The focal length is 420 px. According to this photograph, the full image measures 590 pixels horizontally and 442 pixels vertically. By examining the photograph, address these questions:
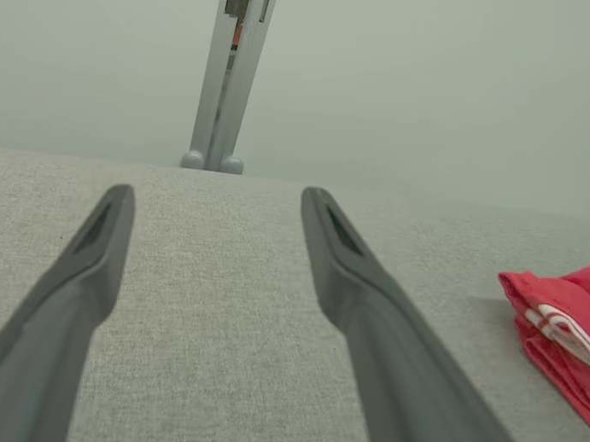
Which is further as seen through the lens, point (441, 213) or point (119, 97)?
point (119, 97)

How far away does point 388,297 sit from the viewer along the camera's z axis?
0.081 meters

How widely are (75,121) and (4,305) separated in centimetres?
48.5

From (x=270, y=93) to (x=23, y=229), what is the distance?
0.499 m

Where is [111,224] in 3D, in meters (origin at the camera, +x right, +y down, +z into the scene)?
(-0.038, 0.001, 0.083)

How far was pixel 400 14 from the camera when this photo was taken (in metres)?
0.654

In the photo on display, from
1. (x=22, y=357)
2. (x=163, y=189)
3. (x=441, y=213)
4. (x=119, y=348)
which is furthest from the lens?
(x=441, y=213)

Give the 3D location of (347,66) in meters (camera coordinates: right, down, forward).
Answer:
(0.084, -0.246, 0.679)

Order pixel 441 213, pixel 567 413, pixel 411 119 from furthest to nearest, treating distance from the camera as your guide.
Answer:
1. pixel 411 119
2. pixel 441 213
3. pixel 567 413

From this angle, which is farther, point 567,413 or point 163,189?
point 163,189

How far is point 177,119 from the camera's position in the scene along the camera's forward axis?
0.640 m

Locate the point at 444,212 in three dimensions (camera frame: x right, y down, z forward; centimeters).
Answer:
(14.8, -1.1, 46.8)

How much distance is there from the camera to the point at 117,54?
1.803ft

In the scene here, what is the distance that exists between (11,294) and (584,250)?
0.517 m

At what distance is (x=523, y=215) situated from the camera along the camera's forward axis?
53.4cm

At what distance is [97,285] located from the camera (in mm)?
74

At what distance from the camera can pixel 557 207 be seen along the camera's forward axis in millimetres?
1048

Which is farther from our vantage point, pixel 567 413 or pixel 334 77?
pixel 334 77

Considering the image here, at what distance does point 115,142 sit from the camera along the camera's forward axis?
2.055 feet

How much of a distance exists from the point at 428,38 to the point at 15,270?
0.687 metres

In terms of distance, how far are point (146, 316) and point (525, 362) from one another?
0.742ft

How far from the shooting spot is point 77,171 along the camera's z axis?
0.311m

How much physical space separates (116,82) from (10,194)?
1.238 feet
